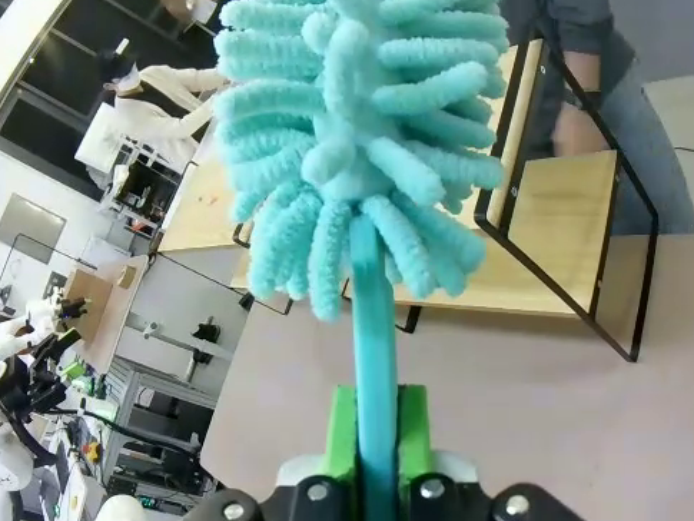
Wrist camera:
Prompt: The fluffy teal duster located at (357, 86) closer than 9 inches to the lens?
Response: Yes.

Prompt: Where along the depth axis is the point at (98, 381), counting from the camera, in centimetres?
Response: 255.8 centimetres.

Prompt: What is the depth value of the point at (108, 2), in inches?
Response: 206.6 inches.

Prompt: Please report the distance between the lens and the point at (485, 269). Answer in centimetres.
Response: 59.8 centimetres.

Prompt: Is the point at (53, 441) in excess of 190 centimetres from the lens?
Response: Yes.

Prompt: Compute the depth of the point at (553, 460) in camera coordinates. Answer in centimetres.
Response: 58.8 centimetres.

